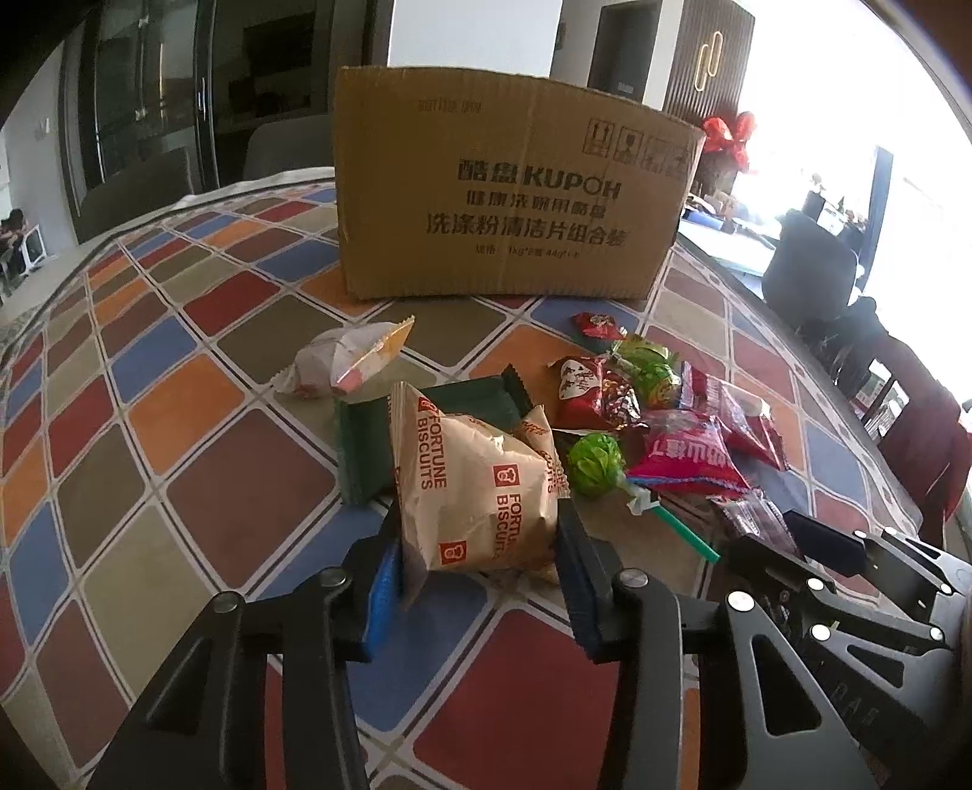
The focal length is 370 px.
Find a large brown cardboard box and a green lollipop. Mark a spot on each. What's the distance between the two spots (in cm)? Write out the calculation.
Large brown cardboard box: at (505, 195), depth ≈ 18.9 cm
Green lollipop: at (596, 465), depth ≈ 14.3 cm
Gap across the image ≈ 15.0 cm
Depth gap = 18.9 - 14.3 = 4.6 cm
Total distance = sqrt(gap across the image^2 + depth gap^2) = sqrt(15.0^2 + 4.6^2) = 15.7 cm
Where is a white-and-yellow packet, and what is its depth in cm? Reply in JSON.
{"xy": [347, 365], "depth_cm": 14.1}
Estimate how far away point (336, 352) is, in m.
0.143
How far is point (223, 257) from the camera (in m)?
0.276
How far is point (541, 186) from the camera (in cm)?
18.8
